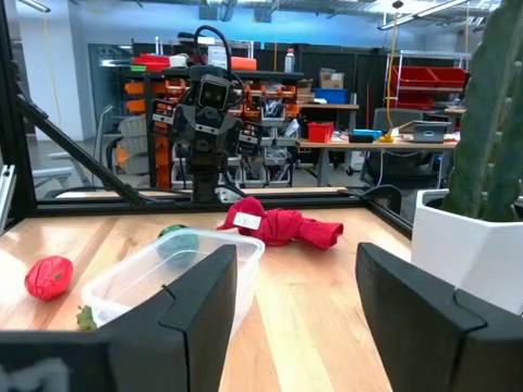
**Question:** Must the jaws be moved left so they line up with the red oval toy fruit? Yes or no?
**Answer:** Yes.

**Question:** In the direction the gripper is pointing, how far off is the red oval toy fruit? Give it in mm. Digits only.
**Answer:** 257

